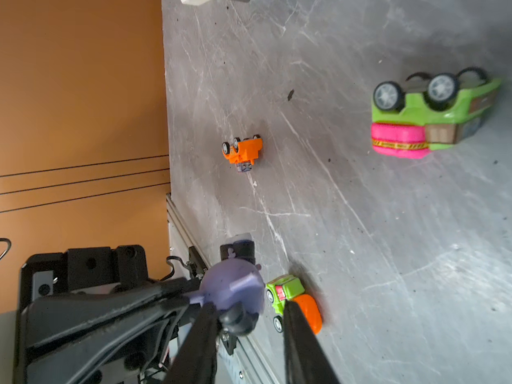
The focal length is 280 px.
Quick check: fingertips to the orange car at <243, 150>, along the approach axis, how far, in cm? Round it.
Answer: about 19 cm
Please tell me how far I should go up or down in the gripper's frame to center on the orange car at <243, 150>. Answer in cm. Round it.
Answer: down 3 cm
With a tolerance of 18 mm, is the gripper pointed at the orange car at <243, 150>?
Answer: no
